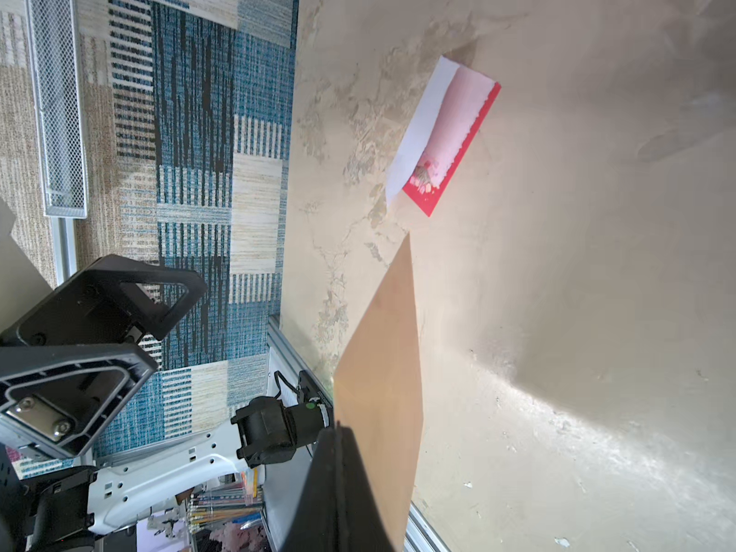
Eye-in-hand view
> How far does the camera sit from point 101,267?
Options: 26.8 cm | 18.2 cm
18.2 cm
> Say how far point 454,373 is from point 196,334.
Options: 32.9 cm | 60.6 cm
60.6 cm
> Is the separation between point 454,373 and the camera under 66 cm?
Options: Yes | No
Yes
